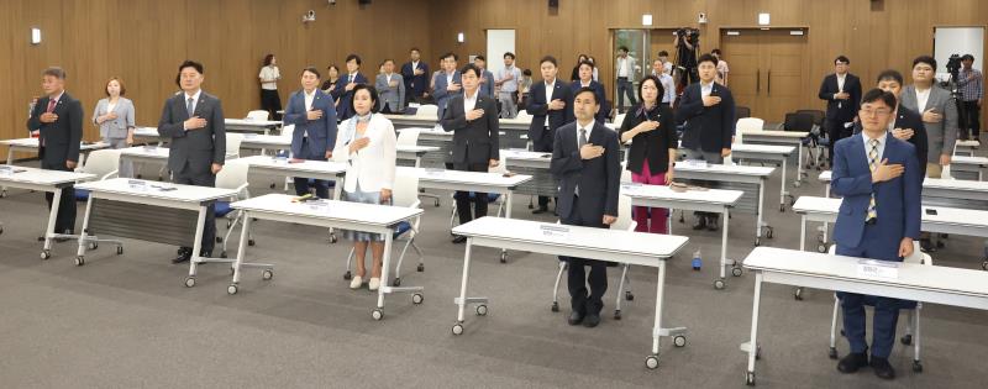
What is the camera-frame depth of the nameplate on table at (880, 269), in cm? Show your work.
Opposite edges: (857, 267), (898, 270)
True size parallel to the image plane ≈ 18.4 cm
Size in pixels = √((898 - 857)² + (270 - 267)²) = 41 px
Focal length ≈ 890 px
Distance = focal length · true size / size in pixels = 890 · 18.4 / 41 = 399.4 cm
